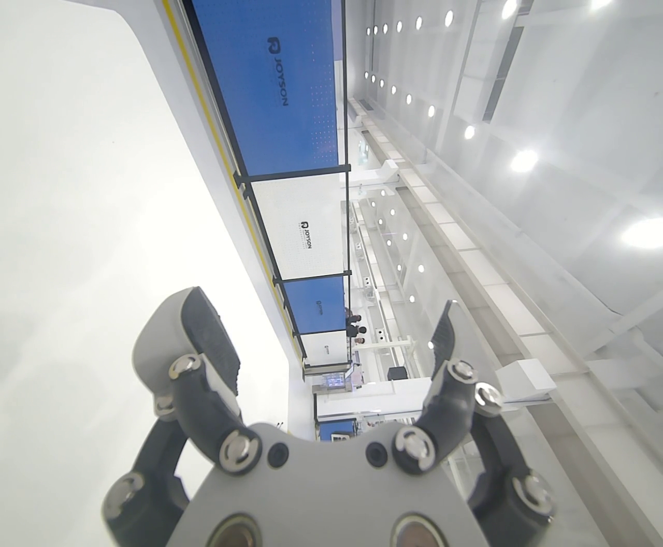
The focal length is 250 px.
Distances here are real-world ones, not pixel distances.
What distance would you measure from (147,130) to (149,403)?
0.336m

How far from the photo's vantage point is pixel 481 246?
360.7 centimetres

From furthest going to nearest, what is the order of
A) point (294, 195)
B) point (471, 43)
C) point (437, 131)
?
1. point (437, 131)
2. point (471, 43)
3. point (294, 195)

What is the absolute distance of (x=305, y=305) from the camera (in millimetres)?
2846

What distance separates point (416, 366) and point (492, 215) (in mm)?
2996

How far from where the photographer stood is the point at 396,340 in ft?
17.472

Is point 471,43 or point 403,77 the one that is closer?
point 471,43

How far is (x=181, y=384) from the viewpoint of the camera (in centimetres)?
7.3

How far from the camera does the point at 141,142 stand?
0.930ft

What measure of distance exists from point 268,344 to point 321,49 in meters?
1.990

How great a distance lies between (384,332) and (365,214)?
3.348 metres

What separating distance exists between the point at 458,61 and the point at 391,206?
3001 millimetres

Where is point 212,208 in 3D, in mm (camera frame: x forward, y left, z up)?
(454, 217, 154)

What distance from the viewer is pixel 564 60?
6.824 ft

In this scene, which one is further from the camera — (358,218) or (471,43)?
(358,218)

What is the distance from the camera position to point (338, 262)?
2441 millimetres

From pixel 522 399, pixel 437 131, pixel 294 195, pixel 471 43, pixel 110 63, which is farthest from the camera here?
pixel 437 131

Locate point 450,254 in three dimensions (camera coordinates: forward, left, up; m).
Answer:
(4.253, -2.290, 0.611)

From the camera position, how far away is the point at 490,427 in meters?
0.073

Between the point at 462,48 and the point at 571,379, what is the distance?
4.613m

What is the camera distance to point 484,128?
126.95 inches

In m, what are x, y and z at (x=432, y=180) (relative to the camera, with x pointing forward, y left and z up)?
(4.576, -2.116, 2.107)

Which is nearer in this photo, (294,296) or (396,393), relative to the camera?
(294,296)
